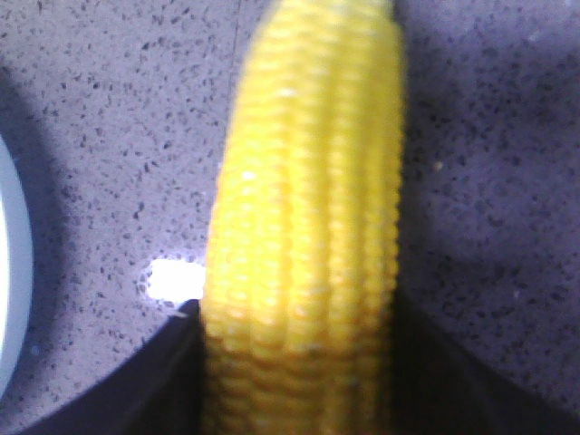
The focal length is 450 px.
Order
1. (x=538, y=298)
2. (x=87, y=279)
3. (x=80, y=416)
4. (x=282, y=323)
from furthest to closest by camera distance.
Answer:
(x=87, y=279) > (x=538, y=298) > (x=282, y=323) > (x=80, y=416)

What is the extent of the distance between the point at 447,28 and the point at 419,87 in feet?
0.062

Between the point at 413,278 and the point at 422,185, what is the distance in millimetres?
28

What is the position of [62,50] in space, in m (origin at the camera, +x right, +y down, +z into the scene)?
(-0.080, -0.056, 0.161)

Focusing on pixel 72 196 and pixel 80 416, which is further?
pixel 72 196

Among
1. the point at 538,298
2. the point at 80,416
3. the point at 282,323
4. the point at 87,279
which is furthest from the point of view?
the point at 87,279

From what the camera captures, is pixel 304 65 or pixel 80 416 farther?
pixel 304 65

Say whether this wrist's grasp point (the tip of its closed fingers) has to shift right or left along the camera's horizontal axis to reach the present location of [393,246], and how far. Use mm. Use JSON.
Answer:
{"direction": "right", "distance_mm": 22}

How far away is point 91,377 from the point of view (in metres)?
0.155

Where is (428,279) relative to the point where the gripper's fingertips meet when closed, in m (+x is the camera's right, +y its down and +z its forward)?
(0.039, -0.011, 0.015)

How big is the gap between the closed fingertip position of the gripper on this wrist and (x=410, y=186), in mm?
54

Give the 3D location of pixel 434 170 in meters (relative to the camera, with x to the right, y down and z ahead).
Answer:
(0.044, -0.011, 0.132)

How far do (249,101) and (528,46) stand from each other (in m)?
0.084

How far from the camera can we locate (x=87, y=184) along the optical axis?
6.21 inches

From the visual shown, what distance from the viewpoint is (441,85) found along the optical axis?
133 mm

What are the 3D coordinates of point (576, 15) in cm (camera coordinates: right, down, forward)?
(8.1, -5.4, 12.6)

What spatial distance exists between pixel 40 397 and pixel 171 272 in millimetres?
68

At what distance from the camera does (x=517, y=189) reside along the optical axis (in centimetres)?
12.7

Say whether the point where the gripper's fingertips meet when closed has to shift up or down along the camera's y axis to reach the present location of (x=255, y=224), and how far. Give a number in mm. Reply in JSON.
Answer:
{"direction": "up", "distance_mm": 28}

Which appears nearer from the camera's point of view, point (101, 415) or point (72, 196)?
point (101, 415)

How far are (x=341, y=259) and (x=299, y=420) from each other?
0.034m

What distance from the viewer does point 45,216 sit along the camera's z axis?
161 mm

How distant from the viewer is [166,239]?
0.151m

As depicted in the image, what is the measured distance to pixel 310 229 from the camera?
0.093 m

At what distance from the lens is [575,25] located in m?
0.126

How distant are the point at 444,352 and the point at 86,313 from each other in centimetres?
12.4

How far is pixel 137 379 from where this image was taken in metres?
0.077
